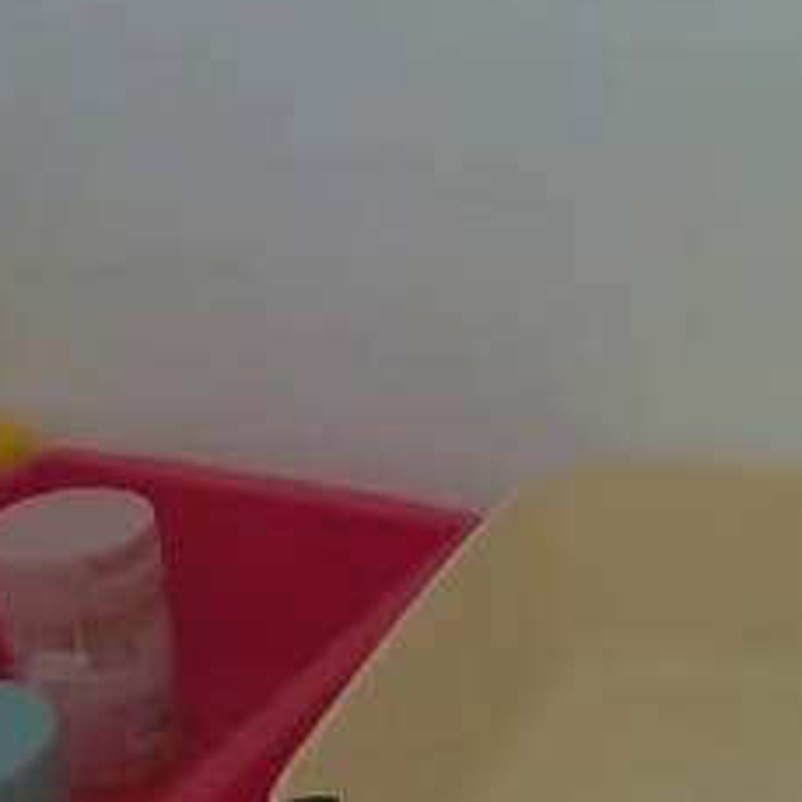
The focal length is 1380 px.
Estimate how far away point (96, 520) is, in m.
0.40
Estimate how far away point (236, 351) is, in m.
0.49
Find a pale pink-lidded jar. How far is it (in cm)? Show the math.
Location: (71, 555)
Edges: (58, 491), (117, 783)
Size in pixels = √((117 - 58)² + (783 - 491)²) = 298 px
Physical size ≈ 8.8 cm
Distance = focal length × physical size / size in pixels = 1380 × 8.8 / 298 = 40.8 cm
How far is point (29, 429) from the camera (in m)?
0.53
